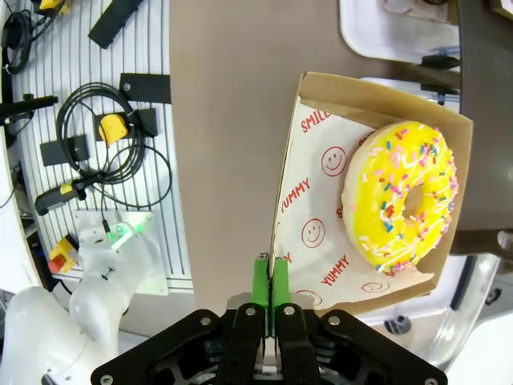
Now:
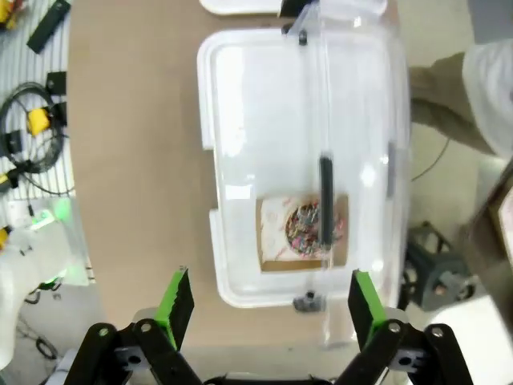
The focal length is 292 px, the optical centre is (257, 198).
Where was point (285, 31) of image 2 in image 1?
[426, 90]
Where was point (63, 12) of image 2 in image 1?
[137, 1]
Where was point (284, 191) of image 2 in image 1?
hidden
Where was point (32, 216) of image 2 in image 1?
[107, 231]
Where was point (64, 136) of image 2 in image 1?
[146, 147]
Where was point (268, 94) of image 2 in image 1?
hidden
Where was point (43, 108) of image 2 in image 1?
[117, 114]
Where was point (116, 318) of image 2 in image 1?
hidden
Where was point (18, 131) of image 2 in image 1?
[84, 137]
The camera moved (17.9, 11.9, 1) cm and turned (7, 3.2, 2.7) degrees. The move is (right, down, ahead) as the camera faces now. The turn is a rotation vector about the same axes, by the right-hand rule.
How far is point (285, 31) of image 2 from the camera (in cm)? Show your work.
Same point in image 1: (426, 90)
Lens distortion: too large to triangulate
Estimated depth: about 37.5 cm
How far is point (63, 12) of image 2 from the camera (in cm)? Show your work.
Same point in image 1: (137, 1)
Lens distortion: too large to triangulate
Estimated depth: about 48.5 cm
